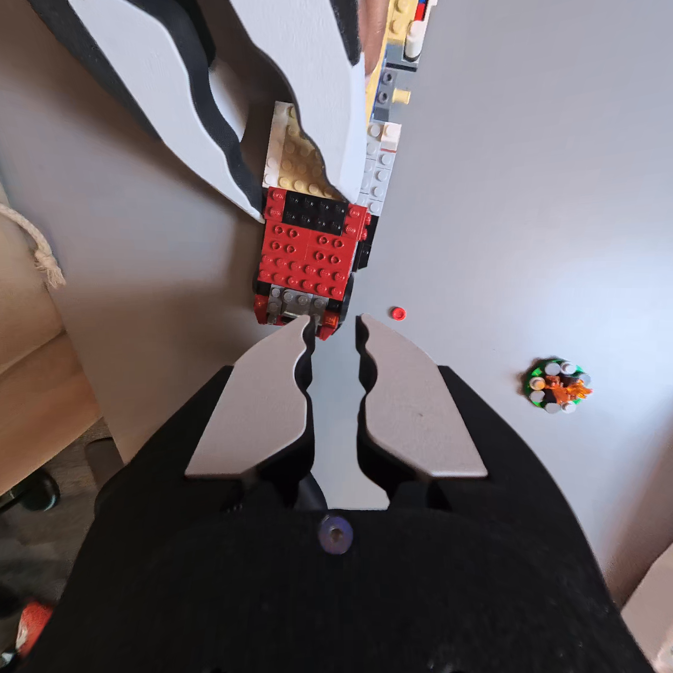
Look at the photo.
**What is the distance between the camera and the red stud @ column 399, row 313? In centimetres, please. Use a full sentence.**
The distance from the camera to the red stud @ column 399, row 313 is 17.3 cm.

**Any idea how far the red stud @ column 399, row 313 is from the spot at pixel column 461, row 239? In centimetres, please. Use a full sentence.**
The distance of the red stud @ column 399, row 313 from the spot at pixel column 461, row 239 is about 5.4 cm.

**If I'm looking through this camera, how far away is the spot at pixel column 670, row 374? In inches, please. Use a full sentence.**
Measured from the camera, the spot at pixel column 670, row 374 is 6.3 in away.

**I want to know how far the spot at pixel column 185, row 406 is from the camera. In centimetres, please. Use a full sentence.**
In camera coordinates, the spot at pixel column 185, row 406 has a depth of 8.0 cm.

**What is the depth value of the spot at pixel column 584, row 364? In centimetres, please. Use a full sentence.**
The range from the camera to the spot at pixel column 584, row 364 is 16.6 cm.

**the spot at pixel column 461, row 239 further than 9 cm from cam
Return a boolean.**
True

